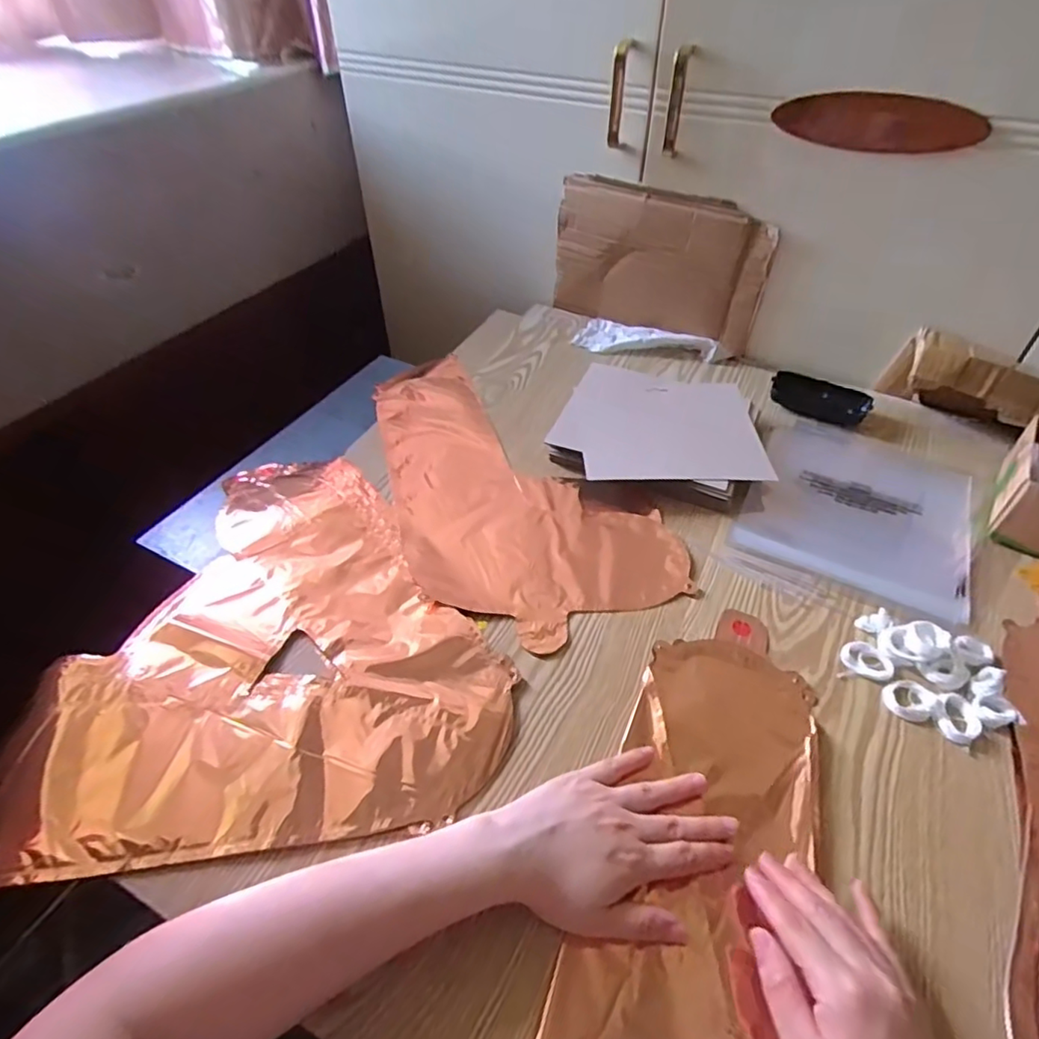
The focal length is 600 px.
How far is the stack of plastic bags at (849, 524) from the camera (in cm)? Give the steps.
Edge pixels: (731, 524), (970, 612)
Real span ~ 25.3 cm
Span in the image = sqrt((970 - 731)**2 + (612 - 524)**2) = 255 px
Depth = focal length * real span / span in the image = 600 * 25.3 / 255 = 59.5 cm
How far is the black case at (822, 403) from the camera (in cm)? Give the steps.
Edge pixels: (770, 386), (868, 414)
Real span ~ 12.0 cm
Span in the image = sqrt((868 - 770)**2 + (414 - 386)**2) = 102 px
Depth = focal length * real span / span in the image = 600 * 12.0 / 102 = 70.6 cm
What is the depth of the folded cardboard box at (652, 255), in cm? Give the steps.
Edge pixels: (556, 229), (764, 290)
Real span ~ 27.8 cm
Span in the image = sqrt((764 - 556)**2 + (290 - 229)**2) = 217 px
Depth = focal length * real span / span in the image = 600 * 27.8 / 217 = 76.9 cm
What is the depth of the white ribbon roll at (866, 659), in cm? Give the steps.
Edge pixels: (840, 649), (894, 676)
Real span ~ 4.7 cm
Span in the image = sqrt((894 - 840)**2 + (676 - 649)**2) = 60 px
Depth = focal length * real span / span in the image = 600 * 4.7 / 60 = 47.0 cm
